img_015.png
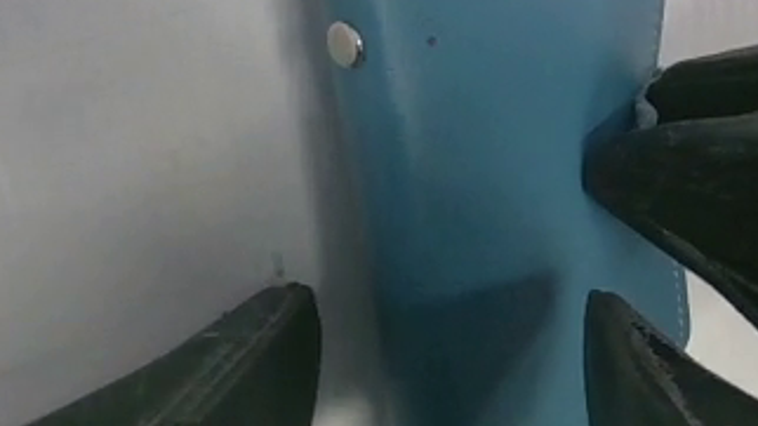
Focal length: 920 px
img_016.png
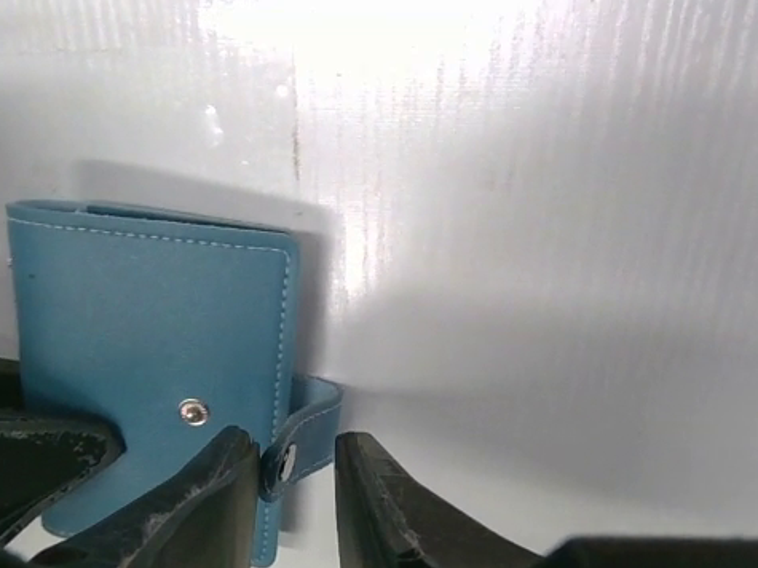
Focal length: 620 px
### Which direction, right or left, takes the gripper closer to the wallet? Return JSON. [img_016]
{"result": "left"}

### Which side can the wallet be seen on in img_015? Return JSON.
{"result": "right"}

